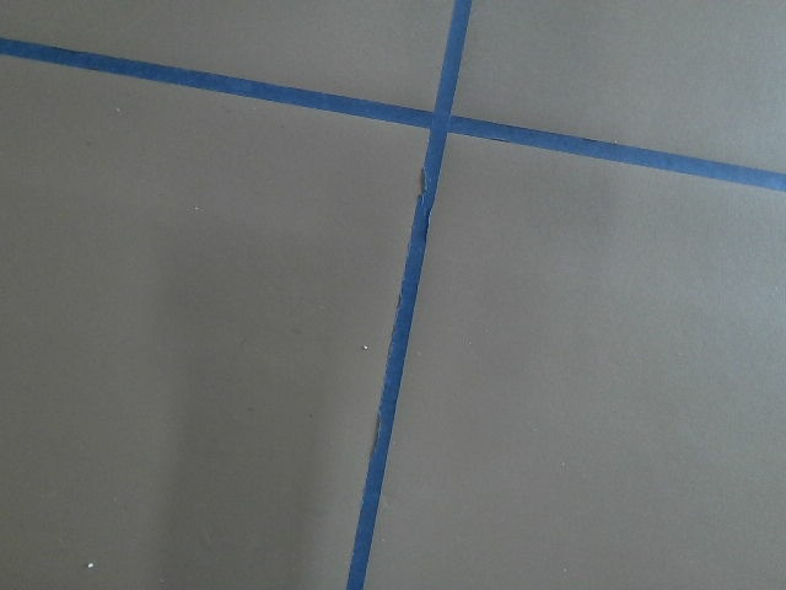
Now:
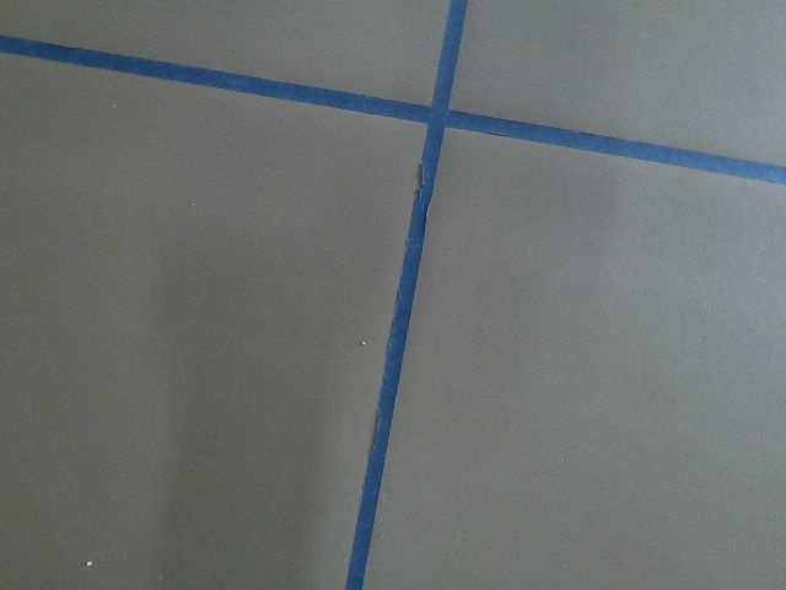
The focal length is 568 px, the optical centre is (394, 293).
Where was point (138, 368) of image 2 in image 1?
[140, 370]
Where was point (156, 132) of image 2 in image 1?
[159, 135]
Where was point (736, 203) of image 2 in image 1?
[737, 210]
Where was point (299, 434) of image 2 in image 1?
[300, 437]
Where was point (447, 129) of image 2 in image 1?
[450, 135]
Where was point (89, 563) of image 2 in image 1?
[90, 565]
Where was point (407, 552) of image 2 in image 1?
[407, 556]
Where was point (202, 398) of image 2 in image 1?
[203, 401]
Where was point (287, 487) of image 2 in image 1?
[289, 490]
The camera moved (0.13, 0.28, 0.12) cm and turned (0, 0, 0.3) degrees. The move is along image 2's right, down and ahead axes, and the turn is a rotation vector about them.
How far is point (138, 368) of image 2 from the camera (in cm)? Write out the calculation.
In image 1: (140, 370)
Lens distortion: small
Without the rotation = (140, 370) rotated by (0, 0, -0.3) degrees = (140, 371)
Parallax in y = 371 − 368 = 3 px, too small to triangulate
Depth ≈ 33.7 cm
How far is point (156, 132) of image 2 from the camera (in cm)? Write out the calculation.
In image 1: (159, 135)
Lens distortion: small
Without the rotation = (159, 135) rotated by (0, 0, -0.3) degrees = (158, 136)
Parallax in y = 136 − 132 = 4 px, too small to triangulate
Depth ≈ 33.8 cm
